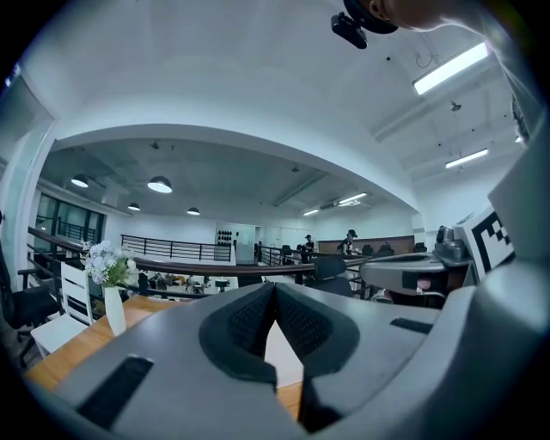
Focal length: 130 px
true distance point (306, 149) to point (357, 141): 4.4 feet
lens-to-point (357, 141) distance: 5.8 feet
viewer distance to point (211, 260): 18.0 feet
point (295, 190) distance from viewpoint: 16.1 feet
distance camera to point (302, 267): 3.6 feet
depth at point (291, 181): 14.7 feet
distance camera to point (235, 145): 3.8 feet
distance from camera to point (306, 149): 4.1 feet
